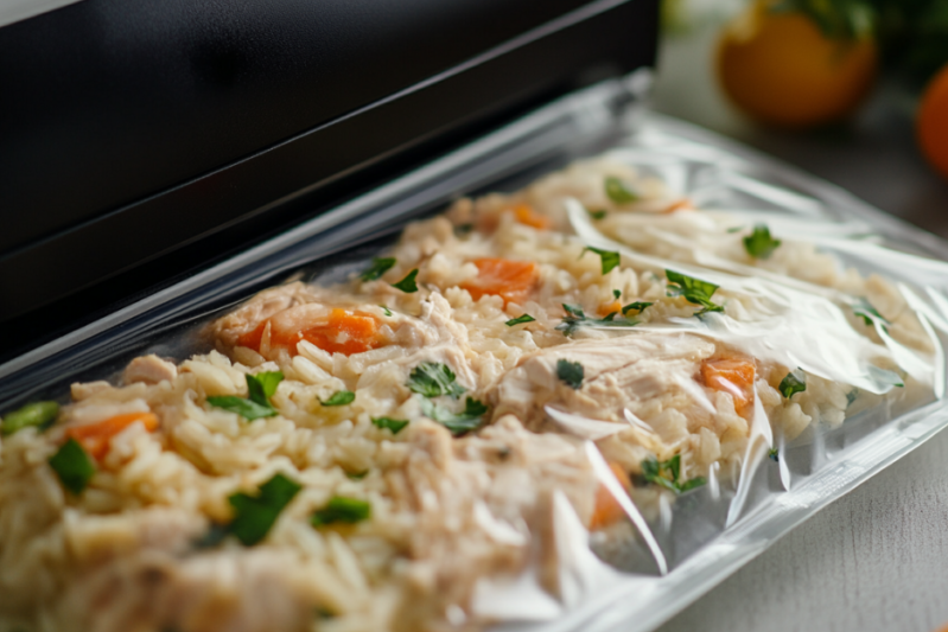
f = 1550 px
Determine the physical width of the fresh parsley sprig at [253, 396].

approx. 0.011 m

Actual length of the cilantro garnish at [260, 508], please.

approx. 0.018 m

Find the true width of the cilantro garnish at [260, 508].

approx. 0.011 m

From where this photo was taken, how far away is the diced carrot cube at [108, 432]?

approx. 0.368 m

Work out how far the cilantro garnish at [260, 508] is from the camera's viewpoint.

approx. 0.350 m

